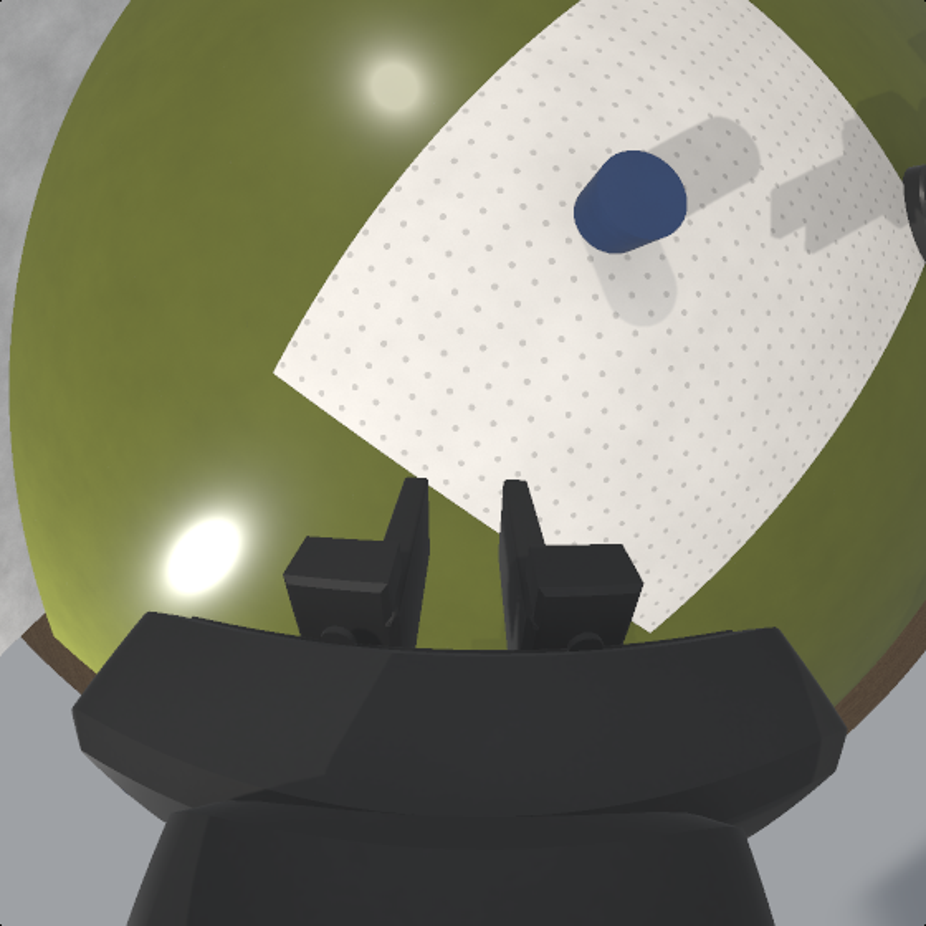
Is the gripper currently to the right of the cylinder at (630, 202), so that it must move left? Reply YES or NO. NO
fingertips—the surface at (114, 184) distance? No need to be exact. 33 centimeters away.
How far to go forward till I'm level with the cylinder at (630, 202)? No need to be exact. Close to 6 centimeters.
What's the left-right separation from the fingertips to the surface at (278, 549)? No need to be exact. Something like 13 centimeters to the left.
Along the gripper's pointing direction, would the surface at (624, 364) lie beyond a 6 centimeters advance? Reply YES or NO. YES
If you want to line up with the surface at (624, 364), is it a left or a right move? From what I can see, right.
